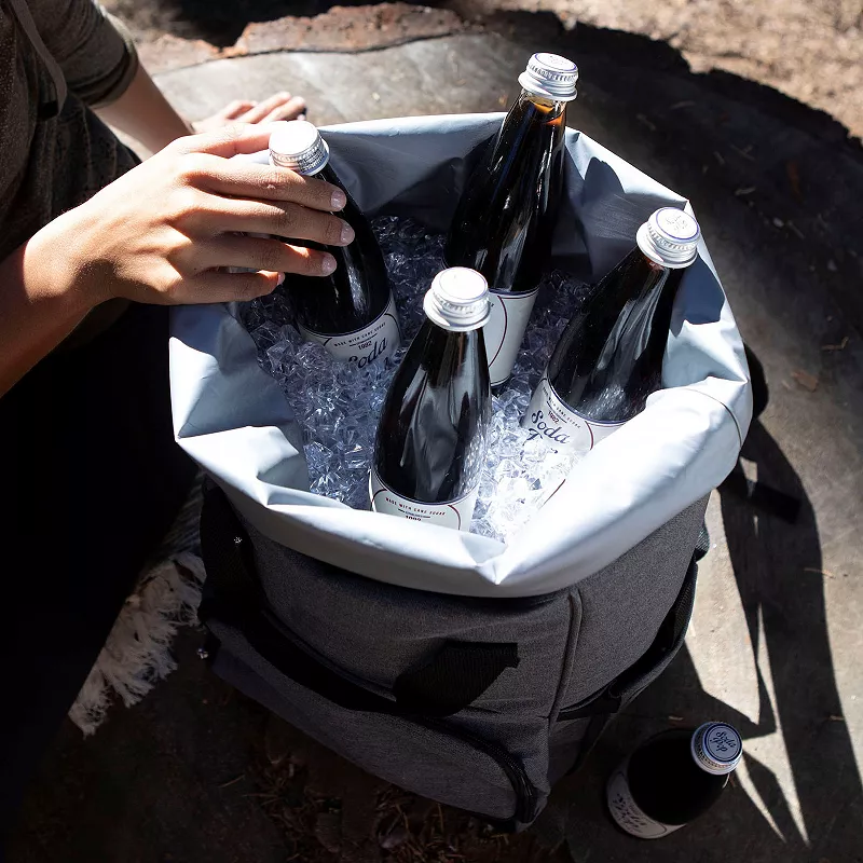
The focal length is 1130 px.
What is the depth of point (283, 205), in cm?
52.1
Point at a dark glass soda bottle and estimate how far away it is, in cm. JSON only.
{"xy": [516, 206], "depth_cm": 58.0}
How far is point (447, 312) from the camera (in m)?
0.478
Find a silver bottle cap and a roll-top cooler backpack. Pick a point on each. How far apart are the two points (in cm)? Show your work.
Silver bottle cap: pixel (457, 300), depth ≈ 47.4 cm
Roll-top cooler backpack: pixel (456, 600), depth ≈ 51.2 cm
Gap in the image plane ≈ 13.1 cm
Depth gap = 51.2 − 47.4 = 3.8 cm
Straight-line distance = √(gap in the image plane² + depth gap²) = √(13.1² + 3.8²) = 13.6 cm
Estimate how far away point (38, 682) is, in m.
0.661
